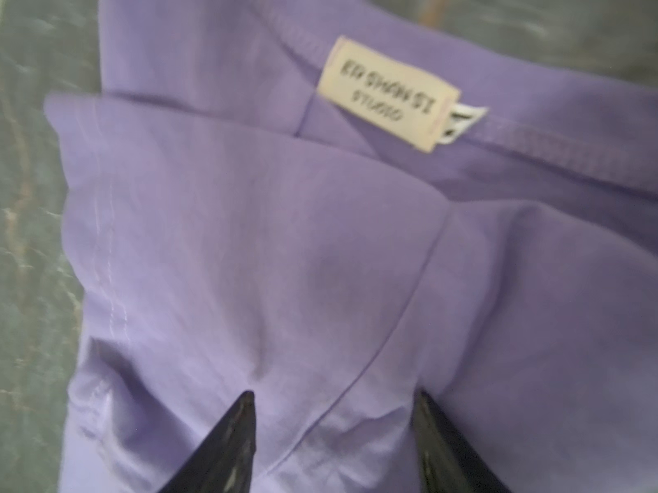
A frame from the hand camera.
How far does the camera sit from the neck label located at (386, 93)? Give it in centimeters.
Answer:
It's roughly 7.9 cm from the lens.
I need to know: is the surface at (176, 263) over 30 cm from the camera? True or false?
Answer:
false
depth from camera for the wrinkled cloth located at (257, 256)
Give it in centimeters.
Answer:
It's roughly 9.9 cm from the lens.
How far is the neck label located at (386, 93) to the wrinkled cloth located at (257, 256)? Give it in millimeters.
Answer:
My estimate is 64 mm.
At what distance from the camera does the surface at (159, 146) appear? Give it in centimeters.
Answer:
That's 10.7 cm.
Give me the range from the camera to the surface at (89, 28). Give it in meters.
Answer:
Depth: 0.118 m.
